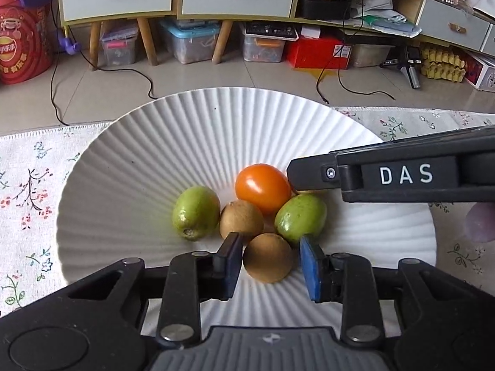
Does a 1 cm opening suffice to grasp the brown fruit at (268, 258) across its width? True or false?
false
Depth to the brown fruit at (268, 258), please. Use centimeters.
Depth: 15.2 cm.
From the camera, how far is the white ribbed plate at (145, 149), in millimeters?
Approximately 192 mm.
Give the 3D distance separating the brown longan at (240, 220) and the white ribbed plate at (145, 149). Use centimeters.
I get 8.1 cm.
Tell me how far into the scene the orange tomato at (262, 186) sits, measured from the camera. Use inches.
Depth: 7.2 in.
